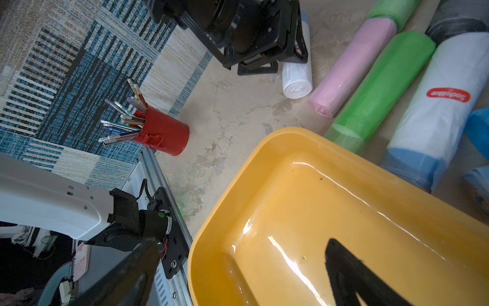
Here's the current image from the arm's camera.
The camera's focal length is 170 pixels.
[request] A puck slides from the white roll seen at (430, 128) horizontally toward the left border of the image. Will it go over the image's central vertical line?
[reply] yes
[request] Would a sideways shift to the camera's right take the gripper toward or away from the green roll seen at (401, 61)?
[reply] toward
[request] Ignoring the half of the frame that the white roll seen at (430, 128) is in, which half remains to look at, left or right?
[reply] left
